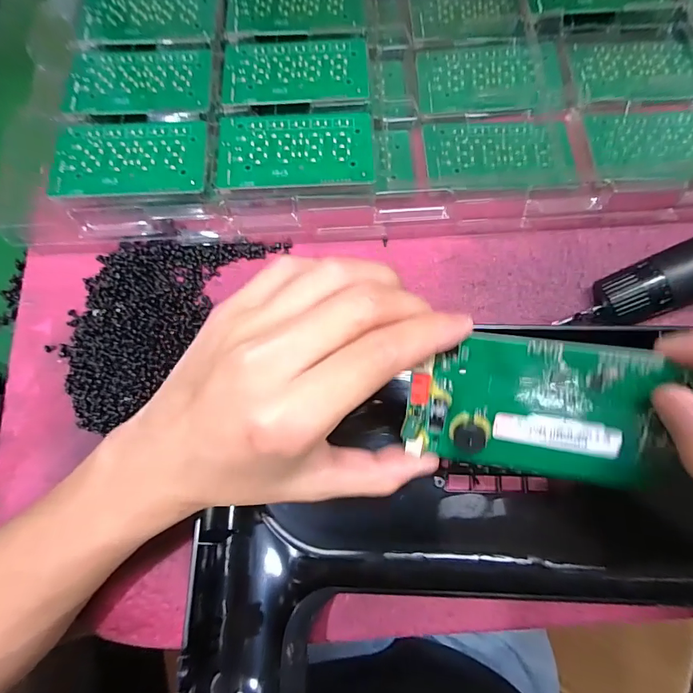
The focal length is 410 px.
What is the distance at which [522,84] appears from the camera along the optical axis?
308 millimetres

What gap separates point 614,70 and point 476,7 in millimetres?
121

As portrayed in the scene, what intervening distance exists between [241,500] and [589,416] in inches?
5.80

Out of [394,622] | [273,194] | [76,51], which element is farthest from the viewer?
[76,51]

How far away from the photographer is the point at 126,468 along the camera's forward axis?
0.569 ft

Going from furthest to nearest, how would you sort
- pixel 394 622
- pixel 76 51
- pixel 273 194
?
pixel 76 51 > pixel 273 194 > pixel 394 622

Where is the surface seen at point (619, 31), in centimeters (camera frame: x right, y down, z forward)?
(21.0, -24.2, 31.6)

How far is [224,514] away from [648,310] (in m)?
0.277

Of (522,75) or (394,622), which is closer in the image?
(394,622)

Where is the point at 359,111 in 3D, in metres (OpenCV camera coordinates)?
(0.009, -0.167, 0.292)

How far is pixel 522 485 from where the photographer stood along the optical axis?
0.247 meters

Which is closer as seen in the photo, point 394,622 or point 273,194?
point 394,622

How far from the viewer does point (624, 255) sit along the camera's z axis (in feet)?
0.921

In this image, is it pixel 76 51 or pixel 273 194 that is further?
pixel 76 51

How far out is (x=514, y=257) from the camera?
0.285m

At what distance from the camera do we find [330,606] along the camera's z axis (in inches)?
9.22

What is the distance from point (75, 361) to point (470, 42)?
375mm

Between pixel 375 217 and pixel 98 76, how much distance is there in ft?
0.768

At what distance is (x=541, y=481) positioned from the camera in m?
0.248

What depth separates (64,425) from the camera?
0.264m

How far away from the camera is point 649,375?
15.5 cm

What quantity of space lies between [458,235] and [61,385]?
0.941ft

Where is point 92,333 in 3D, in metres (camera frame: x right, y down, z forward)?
(-0.165, -0.009, 0.268)
